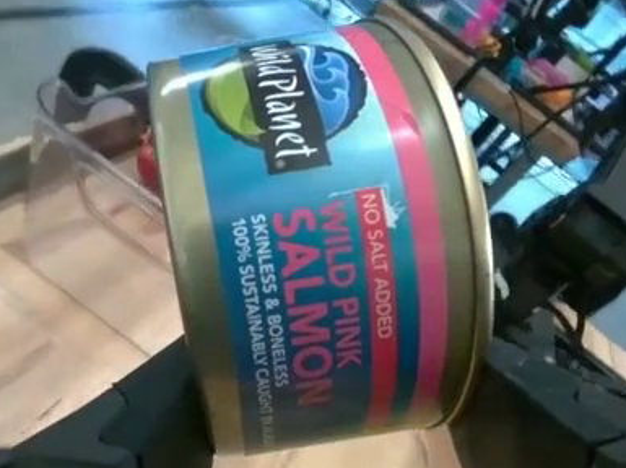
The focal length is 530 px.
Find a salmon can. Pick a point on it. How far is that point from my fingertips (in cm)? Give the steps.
Where the fingertips would meet: pixel (335, 342), depth ≈ 11.0 cm
Salmon can: pixel (316, 231), depth ≈ 7.0 cm
Forward = object depth − fingertip depth = 7.0 − 11.0 = -4.0 cm
Right of the fingertips ≈ -0.6 cm
Down from the fingertips ≈ -2.2 cm
Straight-line distance = √(forward² + right² + down²) = √((-4.0)² + (-0.6)² + (-2.2)²) = 4.6 cm
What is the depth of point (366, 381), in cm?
7.7
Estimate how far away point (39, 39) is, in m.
2.059
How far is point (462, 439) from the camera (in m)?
0.093
